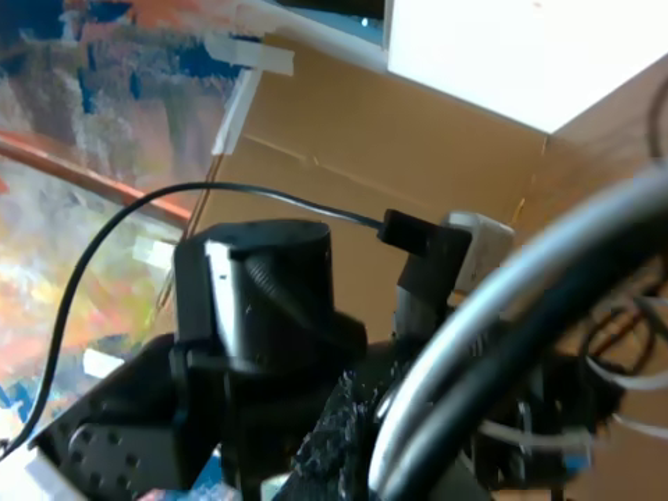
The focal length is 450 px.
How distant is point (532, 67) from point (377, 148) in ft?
1.04

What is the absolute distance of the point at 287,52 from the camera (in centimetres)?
90.4

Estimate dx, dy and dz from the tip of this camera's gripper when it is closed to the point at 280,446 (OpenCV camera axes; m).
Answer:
(-0.030, 0.055, 0.112)

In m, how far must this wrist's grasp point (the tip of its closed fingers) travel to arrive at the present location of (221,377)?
0.13

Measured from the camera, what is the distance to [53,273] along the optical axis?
0.94 meters

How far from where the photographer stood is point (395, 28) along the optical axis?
725 millimetres

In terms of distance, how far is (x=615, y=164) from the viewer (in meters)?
0.53

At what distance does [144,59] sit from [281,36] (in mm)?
285

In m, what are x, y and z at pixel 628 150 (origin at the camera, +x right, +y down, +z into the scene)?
(0.348, -0.118, 0.509)

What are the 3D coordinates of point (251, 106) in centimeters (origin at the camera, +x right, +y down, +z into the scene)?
(-16.3, -28.7, 90.8)

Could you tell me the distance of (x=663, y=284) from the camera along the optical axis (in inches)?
14.29

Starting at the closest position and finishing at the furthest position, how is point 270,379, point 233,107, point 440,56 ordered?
point 270,379 < point 440,56 < point 233,107

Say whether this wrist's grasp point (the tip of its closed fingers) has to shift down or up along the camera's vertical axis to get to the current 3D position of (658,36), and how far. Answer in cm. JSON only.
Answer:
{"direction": "up", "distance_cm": 28.0}

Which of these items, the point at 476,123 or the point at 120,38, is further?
the point at 120,38

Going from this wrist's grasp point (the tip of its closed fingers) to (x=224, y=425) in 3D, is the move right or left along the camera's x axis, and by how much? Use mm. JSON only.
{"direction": "left", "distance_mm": 58}

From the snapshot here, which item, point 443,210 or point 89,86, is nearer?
point 443,210

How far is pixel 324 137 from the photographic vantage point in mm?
892

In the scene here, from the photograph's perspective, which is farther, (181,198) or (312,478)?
(181,198)

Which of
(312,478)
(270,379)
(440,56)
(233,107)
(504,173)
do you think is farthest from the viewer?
(233,107)

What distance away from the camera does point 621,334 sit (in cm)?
39.3

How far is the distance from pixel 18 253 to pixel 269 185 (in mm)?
532

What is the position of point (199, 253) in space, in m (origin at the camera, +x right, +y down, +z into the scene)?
(-0.058, 0.001, 0.202)

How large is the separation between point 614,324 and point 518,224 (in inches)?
17.78

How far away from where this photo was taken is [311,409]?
8.30 inches

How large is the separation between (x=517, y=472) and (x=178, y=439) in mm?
155

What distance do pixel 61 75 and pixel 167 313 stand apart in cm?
53.4

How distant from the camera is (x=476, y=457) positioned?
0.685ft
